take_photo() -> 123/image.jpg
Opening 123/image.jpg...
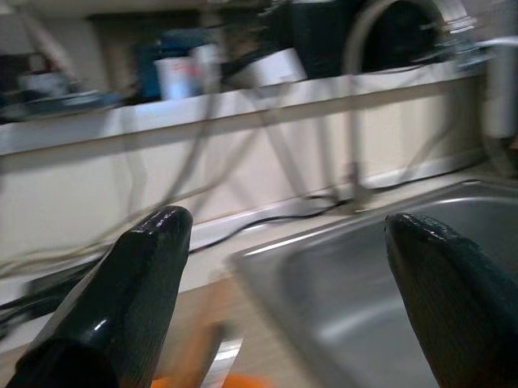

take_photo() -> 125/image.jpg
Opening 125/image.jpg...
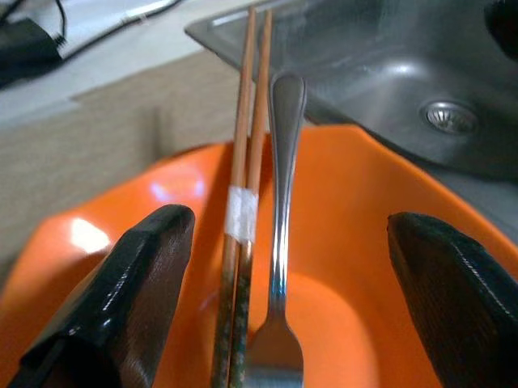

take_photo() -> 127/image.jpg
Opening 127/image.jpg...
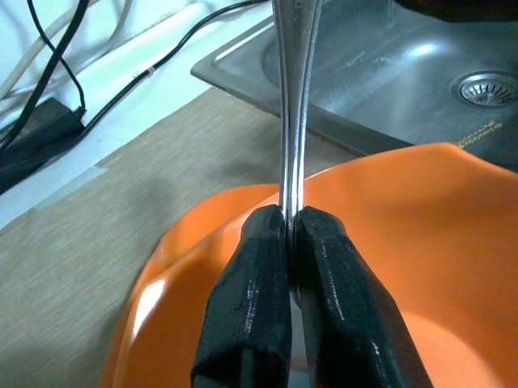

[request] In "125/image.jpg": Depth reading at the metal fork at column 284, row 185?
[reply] 155 mm
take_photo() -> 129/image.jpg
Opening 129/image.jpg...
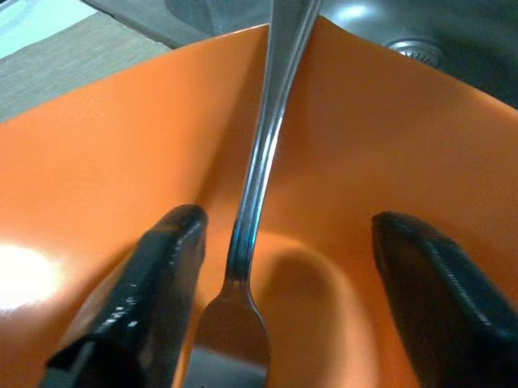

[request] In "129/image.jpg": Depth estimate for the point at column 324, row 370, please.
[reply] 105 mm
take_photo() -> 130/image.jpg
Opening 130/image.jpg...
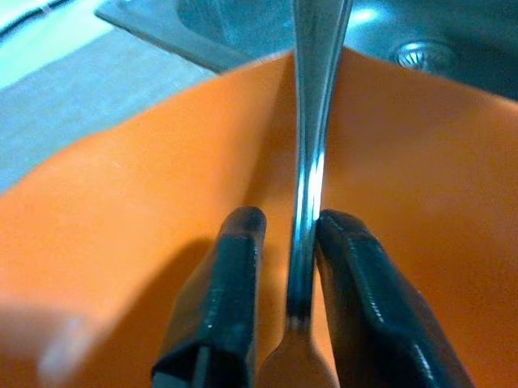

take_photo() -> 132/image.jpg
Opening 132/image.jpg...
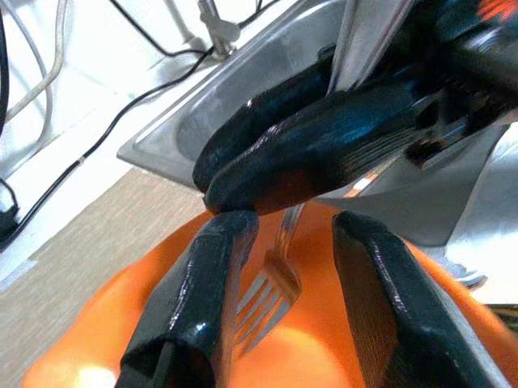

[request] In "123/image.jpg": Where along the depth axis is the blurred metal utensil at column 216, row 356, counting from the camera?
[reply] 212 mm
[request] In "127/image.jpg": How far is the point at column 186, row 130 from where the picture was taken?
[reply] 319 mm
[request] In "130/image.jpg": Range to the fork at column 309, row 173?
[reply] 99 mm
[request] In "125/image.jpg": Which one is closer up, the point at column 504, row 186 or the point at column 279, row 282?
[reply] The point at column 279, row 282
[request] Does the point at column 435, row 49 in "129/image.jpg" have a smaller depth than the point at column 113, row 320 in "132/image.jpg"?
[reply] Nope
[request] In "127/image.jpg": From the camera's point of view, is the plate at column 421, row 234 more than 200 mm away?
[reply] Nope
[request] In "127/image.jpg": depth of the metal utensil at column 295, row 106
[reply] 103 mm
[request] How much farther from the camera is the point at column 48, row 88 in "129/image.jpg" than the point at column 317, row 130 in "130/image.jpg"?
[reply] 132 mm
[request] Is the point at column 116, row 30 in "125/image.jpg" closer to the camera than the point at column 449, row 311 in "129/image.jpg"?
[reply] Nope
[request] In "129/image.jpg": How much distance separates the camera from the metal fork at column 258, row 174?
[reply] 105 mm
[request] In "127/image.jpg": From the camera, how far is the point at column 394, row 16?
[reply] 549 mm
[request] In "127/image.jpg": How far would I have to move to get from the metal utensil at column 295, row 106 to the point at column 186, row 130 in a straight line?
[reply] 235 mm
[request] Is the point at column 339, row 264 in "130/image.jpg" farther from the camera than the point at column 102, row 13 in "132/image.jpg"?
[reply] Nope
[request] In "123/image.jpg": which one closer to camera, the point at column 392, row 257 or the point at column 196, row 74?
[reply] The point at column 392, row 257
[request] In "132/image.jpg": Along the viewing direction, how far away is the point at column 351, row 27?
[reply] 81 mm
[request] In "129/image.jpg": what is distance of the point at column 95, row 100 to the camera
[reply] 109 mm
